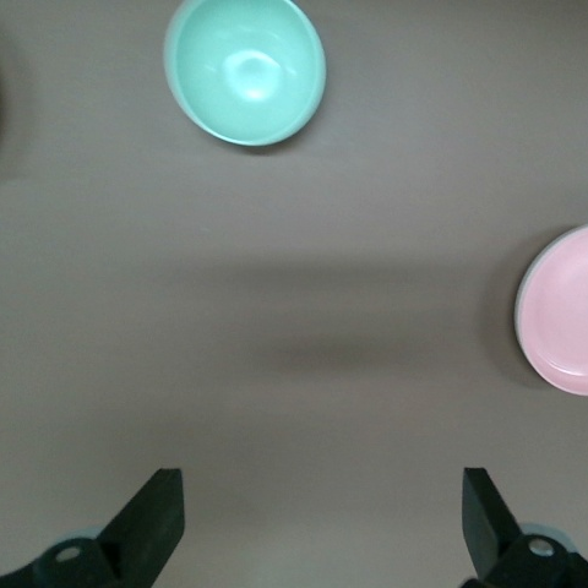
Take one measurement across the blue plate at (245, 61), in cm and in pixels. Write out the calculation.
True size ≈ 14.1 cm
Edge pixels: (167, 72), (325, 72)
Size in pixels = 325 − 167 = 158 px
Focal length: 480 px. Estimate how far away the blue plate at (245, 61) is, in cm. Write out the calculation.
Distance = focal length × true size ÷ size in pixels = 480 × 14.1 ÷ 158 = 42.8 cm
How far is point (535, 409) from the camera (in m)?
0.590
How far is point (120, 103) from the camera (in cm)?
46.8
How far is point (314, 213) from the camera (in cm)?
51.0
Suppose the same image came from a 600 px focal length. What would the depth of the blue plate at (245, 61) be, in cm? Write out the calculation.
Distance = focal length × true size ÷ size in pixels = 600 × 14.1 ÷ 158 = 53.5 cm
